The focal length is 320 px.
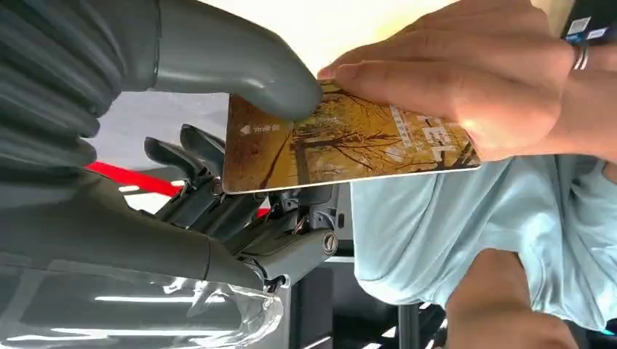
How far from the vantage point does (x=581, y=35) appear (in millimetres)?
392

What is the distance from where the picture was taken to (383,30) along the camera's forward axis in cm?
42.4

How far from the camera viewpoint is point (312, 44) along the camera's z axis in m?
0.447

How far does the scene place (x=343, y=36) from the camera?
435mm

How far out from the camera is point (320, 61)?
19.04 inches

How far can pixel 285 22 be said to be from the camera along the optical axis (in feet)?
1.337

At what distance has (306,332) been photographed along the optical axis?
3662 millimetres

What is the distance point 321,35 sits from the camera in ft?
1.415

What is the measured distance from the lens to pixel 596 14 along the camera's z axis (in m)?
0.360
